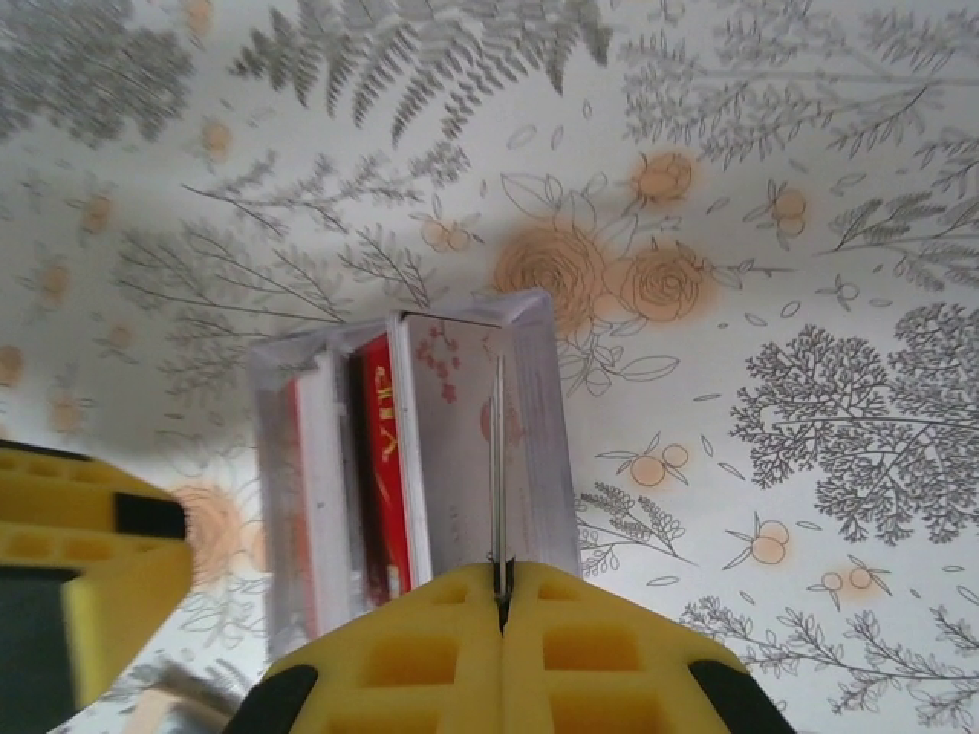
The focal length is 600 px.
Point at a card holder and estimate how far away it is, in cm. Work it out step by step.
Pixel: (372, 409)
Endpoints: (262, 489), (566, 455)
Apparent size = √((566 − 262)² + (489 − 455)²) = 306 px
Physical size ≈ 10.4 cm
Depth = focal length × physical size / apparent size = 600 × 10.4 / 306 = 20.4 cm
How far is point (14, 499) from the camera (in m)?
0.164
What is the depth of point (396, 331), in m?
0.145
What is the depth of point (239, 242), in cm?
24.4
